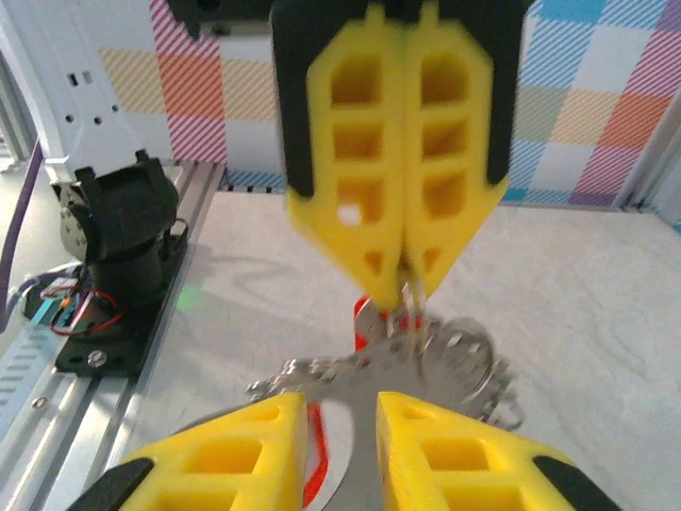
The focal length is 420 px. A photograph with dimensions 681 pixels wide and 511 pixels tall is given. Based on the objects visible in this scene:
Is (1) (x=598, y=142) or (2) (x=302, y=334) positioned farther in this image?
(1) (x=598, y=142)

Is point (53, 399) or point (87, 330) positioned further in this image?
point (87, 330)

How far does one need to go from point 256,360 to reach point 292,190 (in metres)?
0.317

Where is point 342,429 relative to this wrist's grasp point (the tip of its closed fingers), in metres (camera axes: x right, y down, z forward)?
(0.004, 0.103, 0.241)

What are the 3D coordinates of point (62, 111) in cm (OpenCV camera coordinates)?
(-19.4, -10.3, 29.3)

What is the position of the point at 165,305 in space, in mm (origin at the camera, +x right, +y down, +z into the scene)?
(-171, 48, 420)

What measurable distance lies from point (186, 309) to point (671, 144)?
2.585 ft

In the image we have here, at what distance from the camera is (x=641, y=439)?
13.82 inches

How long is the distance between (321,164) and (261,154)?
616 millimetres

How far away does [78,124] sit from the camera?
0.302 m

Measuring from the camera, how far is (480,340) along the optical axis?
0.118 meters

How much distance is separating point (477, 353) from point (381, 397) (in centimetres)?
4.4

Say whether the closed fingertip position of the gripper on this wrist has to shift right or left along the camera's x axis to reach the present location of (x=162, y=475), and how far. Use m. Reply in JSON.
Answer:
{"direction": "left", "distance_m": 0.027}

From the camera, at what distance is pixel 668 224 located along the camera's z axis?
2.296ft

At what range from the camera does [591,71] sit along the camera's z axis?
2.046ft

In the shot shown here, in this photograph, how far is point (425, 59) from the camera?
0.084m

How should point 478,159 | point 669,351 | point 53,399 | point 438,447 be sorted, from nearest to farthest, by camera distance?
point 438,447 → point 478,159 → point 53,399 → point 669,351

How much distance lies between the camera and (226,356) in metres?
0.380

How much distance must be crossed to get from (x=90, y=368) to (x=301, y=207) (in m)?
0.340

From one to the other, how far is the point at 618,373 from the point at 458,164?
0.423 meters

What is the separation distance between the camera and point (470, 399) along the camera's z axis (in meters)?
0.121

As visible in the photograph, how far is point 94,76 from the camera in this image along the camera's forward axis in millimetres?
305

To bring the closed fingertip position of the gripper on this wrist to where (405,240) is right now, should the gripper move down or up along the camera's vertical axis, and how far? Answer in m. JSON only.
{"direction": "up", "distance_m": 0.039}

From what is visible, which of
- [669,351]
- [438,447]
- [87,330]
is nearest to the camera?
[438,447]

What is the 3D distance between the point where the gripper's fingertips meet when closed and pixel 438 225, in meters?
0.048

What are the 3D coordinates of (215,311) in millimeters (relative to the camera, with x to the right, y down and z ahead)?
(-122, 55, 423)
